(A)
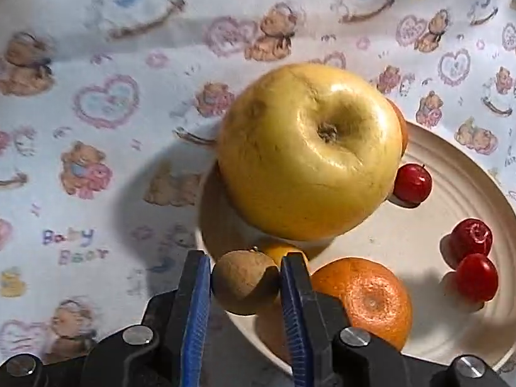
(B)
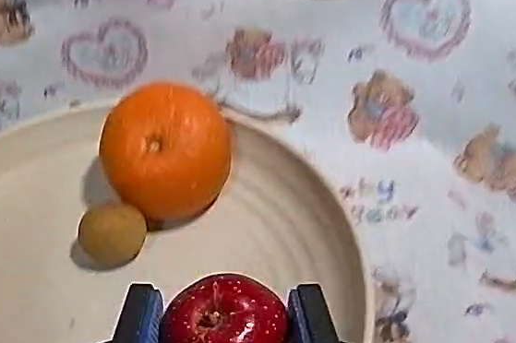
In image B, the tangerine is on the left.
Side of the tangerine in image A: right.
